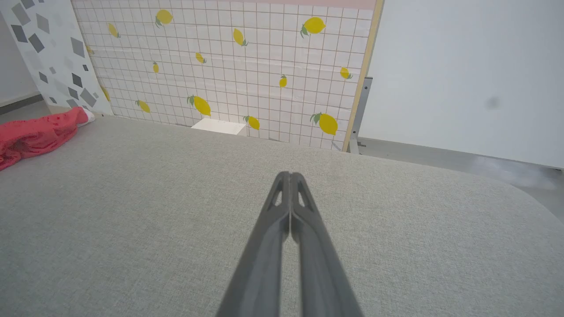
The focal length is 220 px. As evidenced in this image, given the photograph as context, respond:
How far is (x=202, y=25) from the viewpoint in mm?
829

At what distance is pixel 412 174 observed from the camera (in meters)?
0.389

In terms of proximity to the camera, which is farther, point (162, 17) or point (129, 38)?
point (129, 38)

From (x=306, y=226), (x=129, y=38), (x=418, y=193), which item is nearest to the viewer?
(x=306, y=226)

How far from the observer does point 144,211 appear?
0.279 metres

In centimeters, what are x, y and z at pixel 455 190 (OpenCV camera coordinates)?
(28.7, 5.7, 35.7)

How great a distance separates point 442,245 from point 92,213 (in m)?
0.441

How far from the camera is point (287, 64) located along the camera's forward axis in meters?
0.838

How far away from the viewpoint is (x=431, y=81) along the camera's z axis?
0.917 metres

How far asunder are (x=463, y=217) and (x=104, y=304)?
0.440 m

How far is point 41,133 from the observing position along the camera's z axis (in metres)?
0.360

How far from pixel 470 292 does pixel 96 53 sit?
58.49 inches

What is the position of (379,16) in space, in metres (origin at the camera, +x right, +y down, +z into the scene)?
(0.315, -0.460, 0.699)

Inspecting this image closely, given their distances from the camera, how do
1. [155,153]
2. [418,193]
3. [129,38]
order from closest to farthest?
1. [418,193]
2. [155,153]
3. [129,38]

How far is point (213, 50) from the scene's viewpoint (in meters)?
0.873

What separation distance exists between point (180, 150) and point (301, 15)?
635mm

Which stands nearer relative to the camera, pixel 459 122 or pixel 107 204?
pixel 107 204

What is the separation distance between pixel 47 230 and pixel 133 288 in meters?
0.151

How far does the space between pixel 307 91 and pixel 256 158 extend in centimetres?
56.5

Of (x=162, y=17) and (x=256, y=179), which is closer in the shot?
(x=256, y=179)

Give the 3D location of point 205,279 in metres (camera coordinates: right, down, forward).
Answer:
(-0.078, 0.124, 0.216)

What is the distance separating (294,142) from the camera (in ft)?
3.282

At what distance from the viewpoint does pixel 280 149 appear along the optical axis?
17.16 inches
